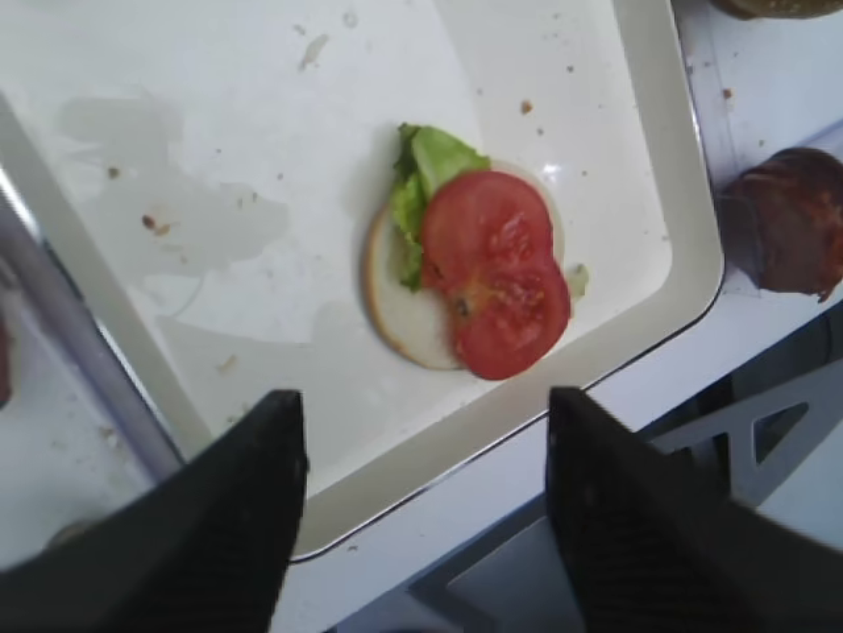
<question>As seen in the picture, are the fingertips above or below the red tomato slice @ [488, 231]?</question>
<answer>Below.</answer>
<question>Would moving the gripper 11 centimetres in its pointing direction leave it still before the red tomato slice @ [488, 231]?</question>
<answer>Yep.</answer>
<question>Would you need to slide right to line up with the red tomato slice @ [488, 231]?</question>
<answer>Yep.</answer>
